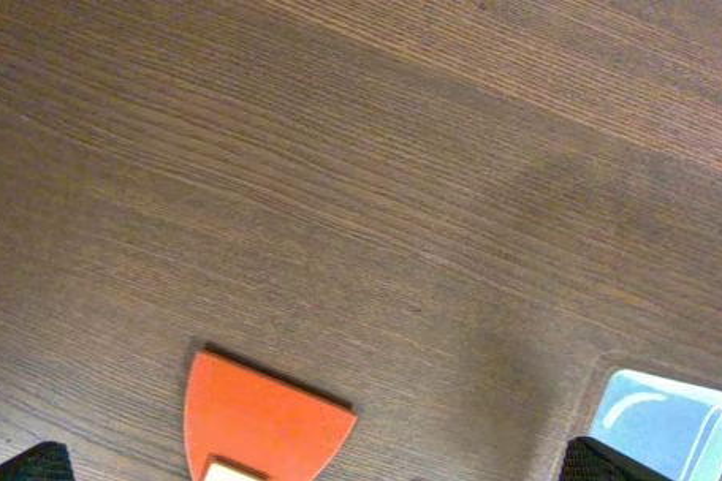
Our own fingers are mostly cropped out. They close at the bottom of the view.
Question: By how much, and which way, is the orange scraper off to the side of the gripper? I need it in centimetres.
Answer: 3.0 cm to the left

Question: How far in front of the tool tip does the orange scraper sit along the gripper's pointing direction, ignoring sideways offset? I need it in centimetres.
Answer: 15.5 cm

